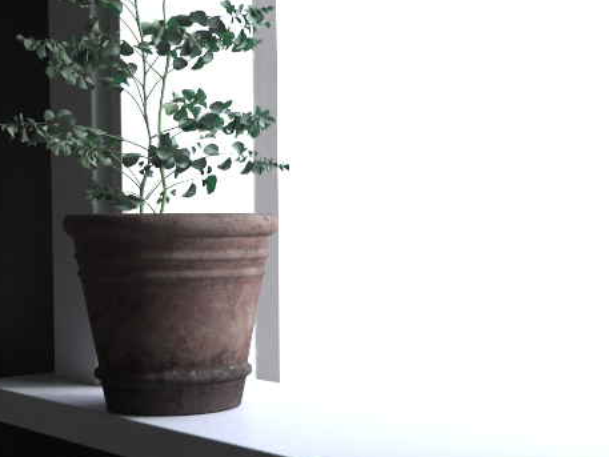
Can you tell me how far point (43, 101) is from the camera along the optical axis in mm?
2875

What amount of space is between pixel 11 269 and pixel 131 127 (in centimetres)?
81

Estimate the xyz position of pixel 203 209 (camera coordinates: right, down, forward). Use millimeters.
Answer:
(-218, -39, 2598)

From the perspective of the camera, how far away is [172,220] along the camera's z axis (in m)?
1.95

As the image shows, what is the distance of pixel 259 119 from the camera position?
6.61 ft

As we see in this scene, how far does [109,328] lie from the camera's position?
202 centimetres

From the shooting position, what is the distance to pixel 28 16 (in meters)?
2.93

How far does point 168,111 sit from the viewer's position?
2.23 metres

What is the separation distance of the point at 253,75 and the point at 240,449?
45.3 inches

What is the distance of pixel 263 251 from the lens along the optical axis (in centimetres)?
209

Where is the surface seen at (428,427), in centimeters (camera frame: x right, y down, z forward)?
(20, 32, 187)

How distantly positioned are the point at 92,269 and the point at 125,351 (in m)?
0.15

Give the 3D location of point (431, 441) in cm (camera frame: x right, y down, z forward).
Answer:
(19, 32, 175)

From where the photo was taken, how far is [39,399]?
226 cm

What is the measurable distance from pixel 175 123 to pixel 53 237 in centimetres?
35

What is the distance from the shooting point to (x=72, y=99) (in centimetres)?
247

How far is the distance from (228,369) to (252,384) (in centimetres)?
35

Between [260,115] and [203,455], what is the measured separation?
1.91 feet
